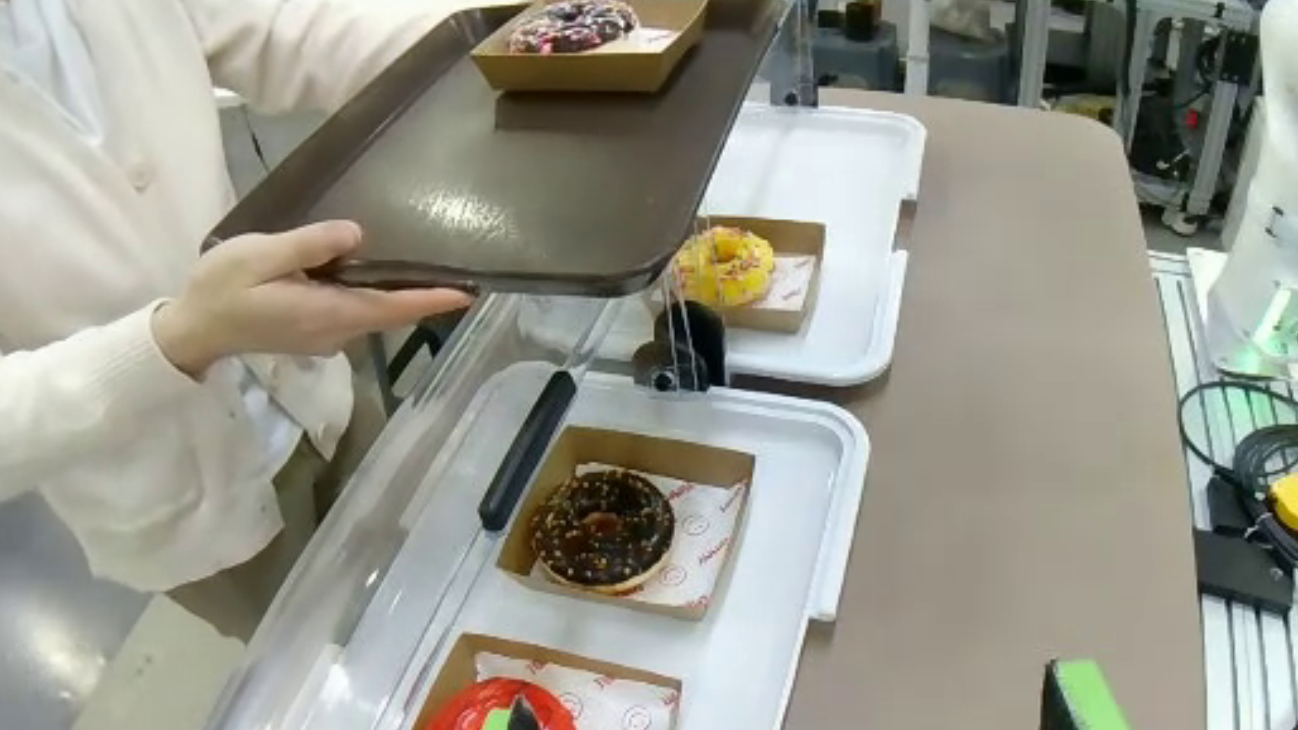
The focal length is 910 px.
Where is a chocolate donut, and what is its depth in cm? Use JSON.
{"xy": [602, 534], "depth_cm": 58.6}
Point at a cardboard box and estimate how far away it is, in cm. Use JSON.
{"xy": [607, 69], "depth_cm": 53.8}
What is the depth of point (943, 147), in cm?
97.0
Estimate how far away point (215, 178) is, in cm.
58.9
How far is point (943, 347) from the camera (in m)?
0.738
